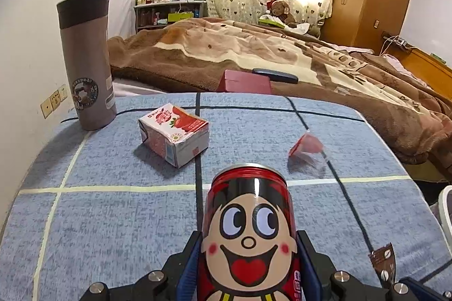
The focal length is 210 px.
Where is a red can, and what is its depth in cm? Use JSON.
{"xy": [249, 261], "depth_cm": 7.9}
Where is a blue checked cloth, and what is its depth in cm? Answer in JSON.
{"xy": [92, 232], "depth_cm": 14.7}
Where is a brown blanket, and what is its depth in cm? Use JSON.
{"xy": [189, 54], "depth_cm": 57.7}
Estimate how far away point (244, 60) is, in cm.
63.2
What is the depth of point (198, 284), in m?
0.085
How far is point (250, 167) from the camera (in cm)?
11.1
